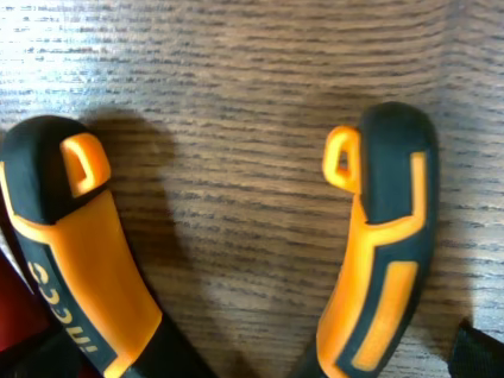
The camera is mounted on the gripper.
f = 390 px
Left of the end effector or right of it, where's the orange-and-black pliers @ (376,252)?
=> right
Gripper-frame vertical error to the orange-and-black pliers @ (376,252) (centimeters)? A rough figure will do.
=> 4cm up
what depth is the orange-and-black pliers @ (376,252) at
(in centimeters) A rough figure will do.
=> 7cm
